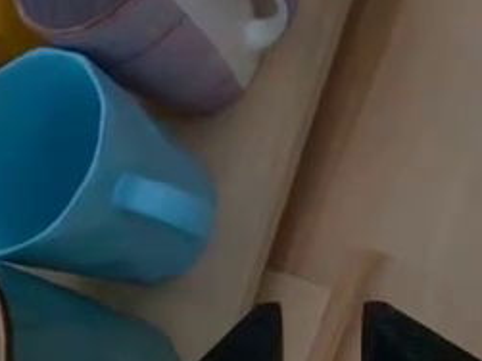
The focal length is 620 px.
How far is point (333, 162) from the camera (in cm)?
34.5
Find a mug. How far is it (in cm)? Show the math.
Position in the image: (104, 173)
Endpoints: (63, 269), (101, 71)
Span in the image = sqrt((101 - 63)**2 + (269 - 71)**2) = 202 px
Physical span ~ 7.8 cm
Depth = focal length * physical span / span in the image = 620 * 7.8 / 202 = 23.9 cm
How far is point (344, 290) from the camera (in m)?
0.32
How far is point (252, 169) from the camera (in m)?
0.32
